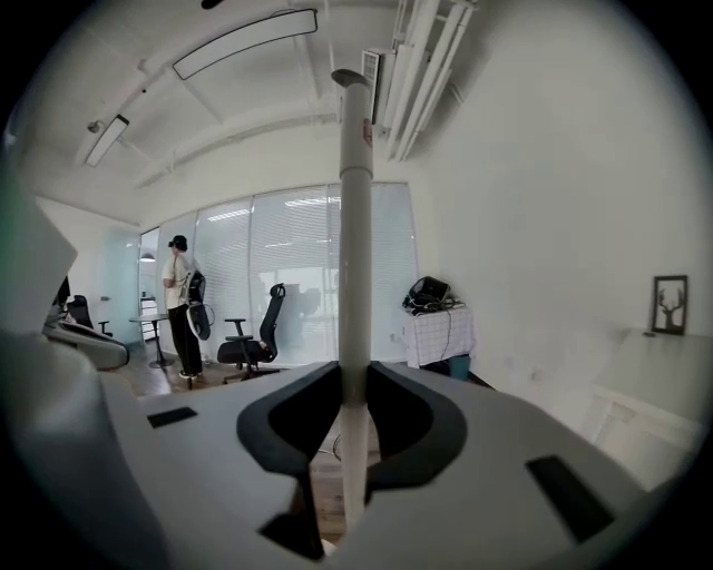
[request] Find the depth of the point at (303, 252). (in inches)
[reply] 79.3 inches.
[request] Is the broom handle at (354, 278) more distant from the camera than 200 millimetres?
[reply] No.
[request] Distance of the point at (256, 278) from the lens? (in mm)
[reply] 1991 millimetres.
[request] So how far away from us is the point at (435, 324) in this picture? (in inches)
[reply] 54.6 inches.
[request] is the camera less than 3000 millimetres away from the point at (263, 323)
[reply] Yes.
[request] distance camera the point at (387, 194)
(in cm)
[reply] 206.9 centimetres.
